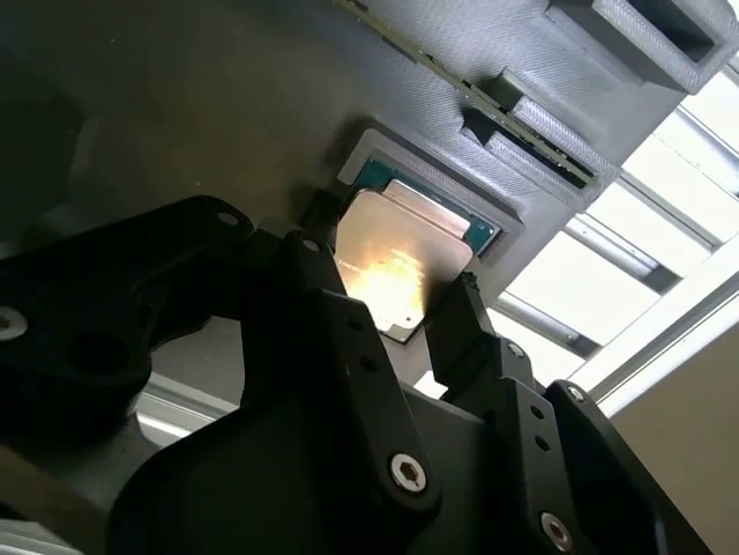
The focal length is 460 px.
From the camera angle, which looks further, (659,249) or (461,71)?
(659,249)

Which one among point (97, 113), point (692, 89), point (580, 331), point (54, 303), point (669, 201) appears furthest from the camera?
point (580, 331)

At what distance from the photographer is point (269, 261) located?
109mm

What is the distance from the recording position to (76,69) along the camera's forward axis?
0.405 feet

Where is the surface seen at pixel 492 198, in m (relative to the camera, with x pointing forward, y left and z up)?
(0.141, -0.038, 0.024)

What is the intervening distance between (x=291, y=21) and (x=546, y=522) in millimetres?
124

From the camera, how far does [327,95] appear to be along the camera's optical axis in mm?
128

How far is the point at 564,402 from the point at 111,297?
9.8 centimetres

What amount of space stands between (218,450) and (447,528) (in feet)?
0.114

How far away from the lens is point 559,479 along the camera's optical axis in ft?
0.257

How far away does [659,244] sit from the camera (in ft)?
0.539

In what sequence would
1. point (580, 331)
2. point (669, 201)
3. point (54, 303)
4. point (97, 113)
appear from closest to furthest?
1. point (54, 303)
2. point (97, 113)
3. point (669, 201)
4. point (580, 331)

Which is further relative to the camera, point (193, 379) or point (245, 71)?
point (193, 379)

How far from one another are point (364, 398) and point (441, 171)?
3.27 inches

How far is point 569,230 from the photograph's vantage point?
16.0 cm

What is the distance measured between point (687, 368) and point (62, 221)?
0.263 m

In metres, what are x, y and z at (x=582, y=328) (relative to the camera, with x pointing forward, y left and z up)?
(0.184, -0.087, -0.021)

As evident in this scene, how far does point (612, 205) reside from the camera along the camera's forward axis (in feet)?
0.510

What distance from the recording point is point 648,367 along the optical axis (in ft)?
0.637

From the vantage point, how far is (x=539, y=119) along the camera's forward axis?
0.364ft

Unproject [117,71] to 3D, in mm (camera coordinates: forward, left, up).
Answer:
(124, 69, 56)

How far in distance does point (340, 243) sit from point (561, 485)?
0.086m

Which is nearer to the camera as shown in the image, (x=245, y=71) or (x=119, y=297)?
(x=119, y=297)
